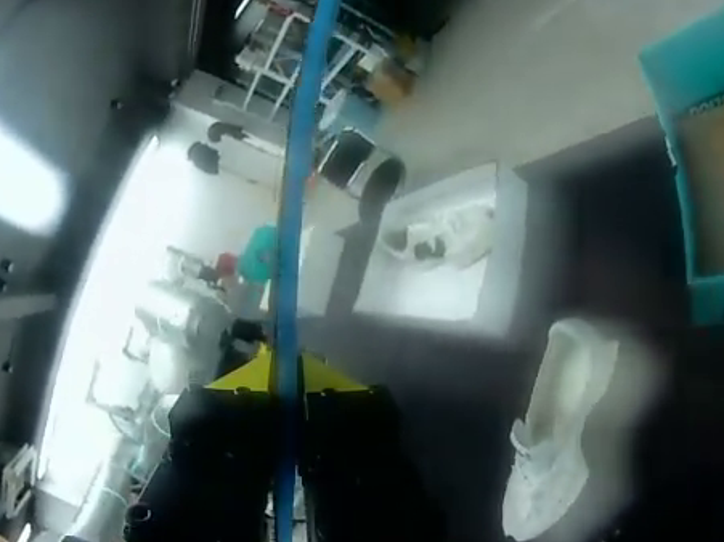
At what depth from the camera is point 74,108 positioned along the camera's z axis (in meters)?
2.426

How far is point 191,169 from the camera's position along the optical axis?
409.2 cm

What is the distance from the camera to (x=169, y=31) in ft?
9.771

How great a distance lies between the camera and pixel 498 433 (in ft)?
1.516

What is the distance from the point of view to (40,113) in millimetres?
1879

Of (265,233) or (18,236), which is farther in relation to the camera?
(18,236)

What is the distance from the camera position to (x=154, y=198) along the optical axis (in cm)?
386.6

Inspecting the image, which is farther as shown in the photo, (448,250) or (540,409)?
(448,250)

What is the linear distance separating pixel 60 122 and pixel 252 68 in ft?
7.921

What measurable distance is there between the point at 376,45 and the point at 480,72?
131.2 cm

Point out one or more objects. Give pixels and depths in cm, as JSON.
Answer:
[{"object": "thin flat insole", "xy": [299, 164], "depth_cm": 10.1}]

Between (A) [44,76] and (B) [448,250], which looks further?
(A) [44,76]

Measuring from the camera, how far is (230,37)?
12.261 feet

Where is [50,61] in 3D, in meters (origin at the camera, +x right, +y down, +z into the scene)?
(-2.708, -1.845, 1.602)

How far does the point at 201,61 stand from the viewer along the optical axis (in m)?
4.053

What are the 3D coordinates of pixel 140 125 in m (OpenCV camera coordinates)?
(-3.071, -2.026, 3.706)

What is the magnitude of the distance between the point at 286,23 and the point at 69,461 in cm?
633.2

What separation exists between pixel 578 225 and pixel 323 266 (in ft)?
2.896
